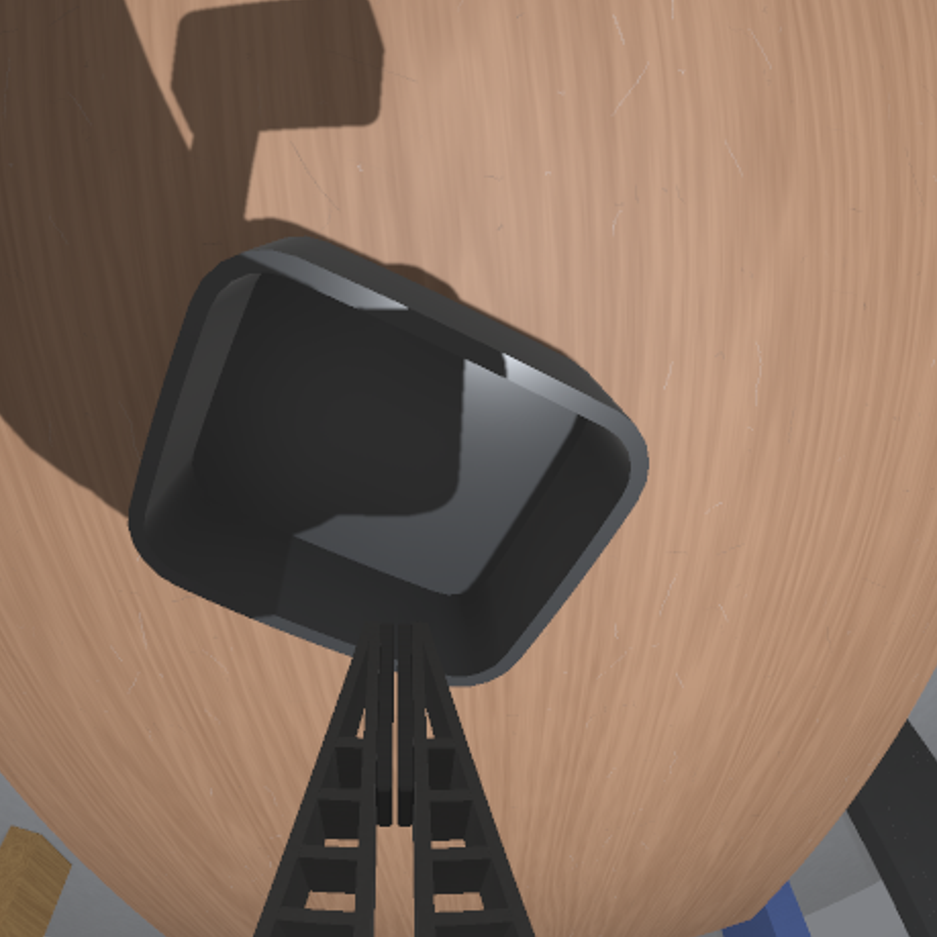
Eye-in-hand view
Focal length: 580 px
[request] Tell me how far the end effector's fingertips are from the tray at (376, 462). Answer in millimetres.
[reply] I'd put it at 103 mm.
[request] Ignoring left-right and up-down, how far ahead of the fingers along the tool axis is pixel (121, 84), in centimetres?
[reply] It's 11.1 cm.
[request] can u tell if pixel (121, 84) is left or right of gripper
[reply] My answer: left.
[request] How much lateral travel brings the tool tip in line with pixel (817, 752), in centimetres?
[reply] 27.9 cm right, roughly.
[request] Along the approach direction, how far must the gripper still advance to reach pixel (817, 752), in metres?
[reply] Approx. 0.091 m.
